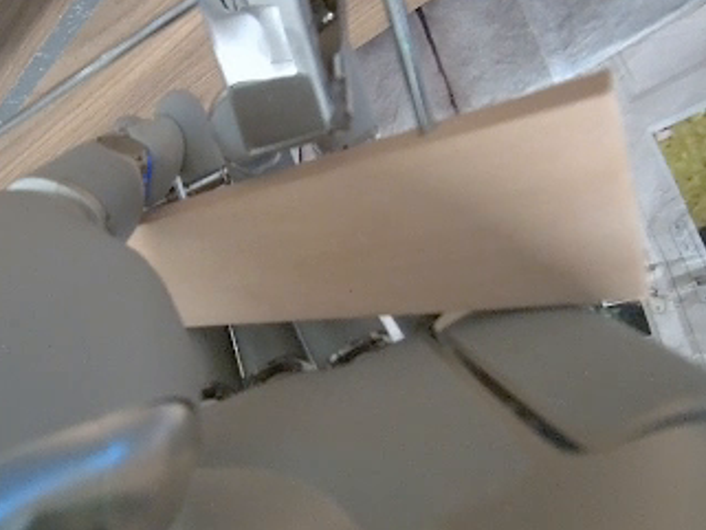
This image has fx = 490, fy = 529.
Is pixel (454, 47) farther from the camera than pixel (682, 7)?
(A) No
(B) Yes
(B)
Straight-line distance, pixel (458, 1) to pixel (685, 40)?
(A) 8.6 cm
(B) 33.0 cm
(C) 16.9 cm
(C)
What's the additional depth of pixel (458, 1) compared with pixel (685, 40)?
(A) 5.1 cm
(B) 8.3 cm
(B)
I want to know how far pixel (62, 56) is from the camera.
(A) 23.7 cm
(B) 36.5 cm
(B)
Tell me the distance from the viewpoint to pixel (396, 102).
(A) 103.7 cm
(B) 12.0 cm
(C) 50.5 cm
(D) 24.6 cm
(C)
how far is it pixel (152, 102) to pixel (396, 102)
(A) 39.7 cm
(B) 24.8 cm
(B)
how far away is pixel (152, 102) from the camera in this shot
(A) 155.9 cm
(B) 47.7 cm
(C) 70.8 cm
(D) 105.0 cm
(B)
